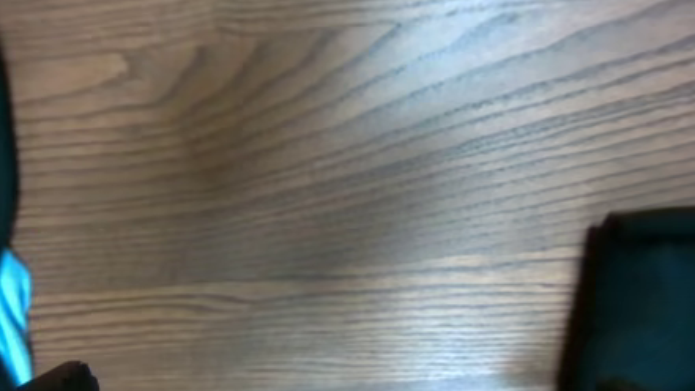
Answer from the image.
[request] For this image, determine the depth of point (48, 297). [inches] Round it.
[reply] It's roughly 11in from the lens.
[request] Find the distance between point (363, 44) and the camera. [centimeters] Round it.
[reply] It's roughly 24cm from the lens.
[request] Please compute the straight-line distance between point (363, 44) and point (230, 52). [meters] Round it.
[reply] About 0.06m apart.
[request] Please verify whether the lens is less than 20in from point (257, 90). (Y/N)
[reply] Y
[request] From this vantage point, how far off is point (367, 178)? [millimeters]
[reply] It's 260mm away.
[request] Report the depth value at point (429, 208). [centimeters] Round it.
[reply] Point (429, 208) sits about 26cm away.
